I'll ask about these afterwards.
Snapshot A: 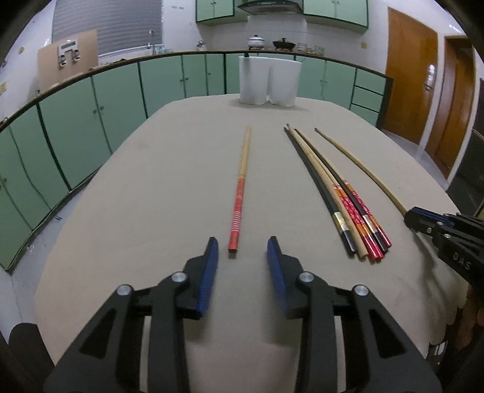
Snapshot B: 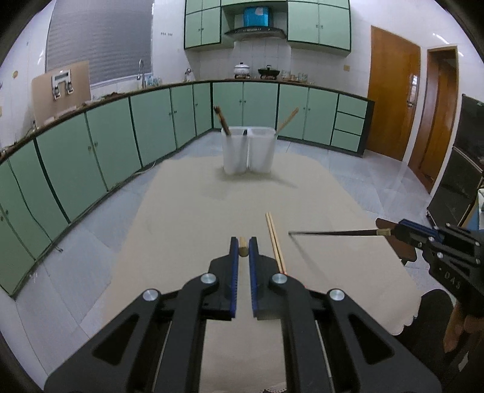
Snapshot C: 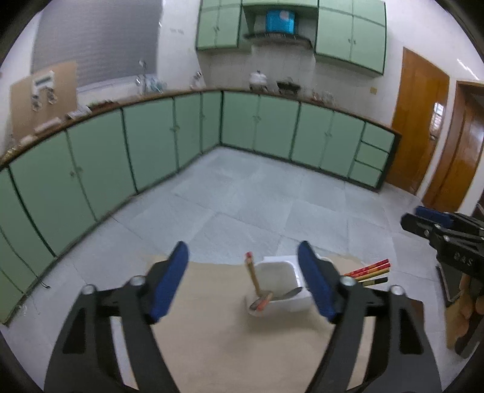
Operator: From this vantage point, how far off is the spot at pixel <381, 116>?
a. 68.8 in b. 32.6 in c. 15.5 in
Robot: a.
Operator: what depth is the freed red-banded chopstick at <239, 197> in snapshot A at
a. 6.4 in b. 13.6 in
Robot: a.
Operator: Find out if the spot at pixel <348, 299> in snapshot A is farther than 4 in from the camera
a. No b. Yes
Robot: a.
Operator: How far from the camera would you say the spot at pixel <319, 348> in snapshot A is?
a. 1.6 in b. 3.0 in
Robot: a.
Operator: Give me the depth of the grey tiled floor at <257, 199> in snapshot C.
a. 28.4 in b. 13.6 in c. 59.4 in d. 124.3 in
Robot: c.
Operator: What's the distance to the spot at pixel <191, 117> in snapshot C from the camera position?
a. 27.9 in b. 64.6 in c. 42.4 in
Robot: b.
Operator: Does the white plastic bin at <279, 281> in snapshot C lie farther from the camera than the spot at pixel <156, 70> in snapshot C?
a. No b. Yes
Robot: a.
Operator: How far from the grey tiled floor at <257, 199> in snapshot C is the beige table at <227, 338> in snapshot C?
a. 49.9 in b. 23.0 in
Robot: a.
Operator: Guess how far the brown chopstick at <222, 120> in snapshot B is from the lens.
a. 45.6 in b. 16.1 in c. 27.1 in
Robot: b.
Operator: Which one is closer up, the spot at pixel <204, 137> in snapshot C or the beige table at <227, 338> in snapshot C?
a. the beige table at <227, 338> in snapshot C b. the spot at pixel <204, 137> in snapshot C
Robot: a.
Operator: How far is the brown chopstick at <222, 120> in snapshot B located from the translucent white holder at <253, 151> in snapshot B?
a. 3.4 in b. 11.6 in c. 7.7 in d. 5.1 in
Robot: d.
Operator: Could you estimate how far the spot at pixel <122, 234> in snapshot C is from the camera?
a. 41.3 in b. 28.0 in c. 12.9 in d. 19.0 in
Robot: a.
